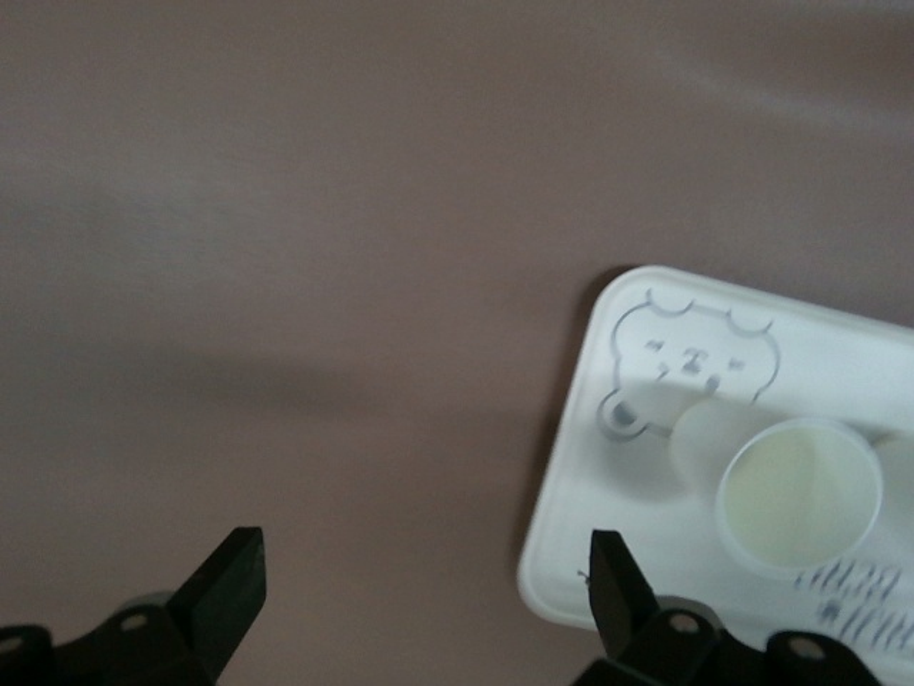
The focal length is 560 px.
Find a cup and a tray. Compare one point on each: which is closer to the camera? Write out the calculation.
Cup: at (797, 500), depth ≈ 25.9 cm
Tray: at (677, 339), depth ≈ 32.3 cm
Comparison: 25.9 < 32.3
Closer: cup
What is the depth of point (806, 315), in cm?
32.2
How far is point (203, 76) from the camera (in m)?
0.30
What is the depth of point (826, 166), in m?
0.31
